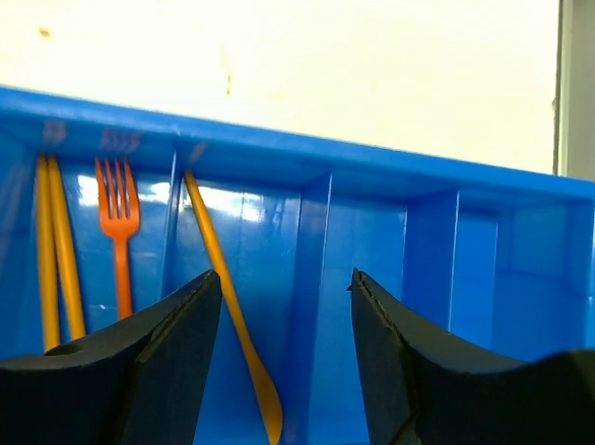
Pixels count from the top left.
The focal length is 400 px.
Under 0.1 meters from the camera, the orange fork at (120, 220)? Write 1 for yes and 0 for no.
0

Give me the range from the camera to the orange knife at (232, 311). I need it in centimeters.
25.4 centimeters

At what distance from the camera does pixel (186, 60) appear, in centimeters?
26.4 centimeters

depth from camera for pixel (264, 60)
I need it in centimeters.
27.7 centimeters

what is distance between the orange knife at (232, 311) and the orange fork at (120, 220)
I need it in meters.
0.088 meters

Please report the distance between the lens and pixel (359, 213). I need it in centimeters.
28.5 centimeters

